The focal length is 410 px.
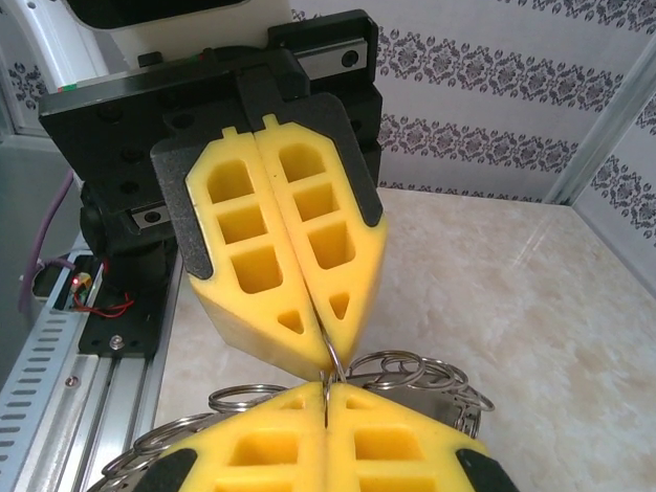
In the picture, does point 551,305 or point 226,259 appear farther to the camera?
point 551,305

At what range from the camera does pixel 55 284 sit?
1.442ft

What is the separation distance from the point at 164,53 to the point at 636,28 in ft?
2.700

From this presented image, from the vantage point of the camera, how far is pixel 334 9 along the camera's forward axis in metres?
0.589

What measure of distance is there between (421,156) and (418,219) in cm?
16.2

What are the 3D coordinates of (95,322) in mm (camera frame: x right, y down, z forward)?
(-231, 77, 406)

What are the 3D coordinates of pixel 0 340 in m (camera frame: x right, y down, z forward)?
(-0.307, 0.089, 0.380)

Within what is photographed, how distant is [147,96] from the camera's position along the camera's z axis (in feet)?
0.359

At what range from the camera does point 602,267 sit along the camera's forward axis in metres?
0.676

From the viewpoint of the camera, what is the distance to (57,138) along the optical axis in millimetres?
109

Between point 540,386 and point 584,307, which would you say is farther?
point 584,307

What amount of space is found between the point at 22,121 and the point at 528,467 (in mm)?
816

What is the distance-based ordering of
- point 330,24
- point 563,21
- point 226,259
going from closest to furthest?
point 226,259
point 330,24
point 563,21

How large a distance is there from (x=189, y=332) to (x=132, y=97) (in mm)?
357

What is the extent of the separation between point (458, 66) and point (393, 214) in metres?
0.263

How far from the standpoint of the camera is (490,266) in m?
0.618

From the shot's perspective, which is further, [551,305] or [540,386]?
[551,305]

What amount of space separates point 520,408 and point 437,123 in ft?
1.611

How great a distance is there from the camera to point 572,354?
1.688ft

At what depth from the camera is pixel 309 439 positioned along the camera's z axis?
6.7 cm

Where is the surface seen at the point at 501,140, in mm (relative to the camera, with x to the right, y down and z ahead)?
(327, -199, 776)

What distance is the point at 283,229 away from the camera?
100 mm

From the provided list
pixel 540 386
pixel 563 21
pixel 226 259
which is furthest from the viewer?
pixel 563 21
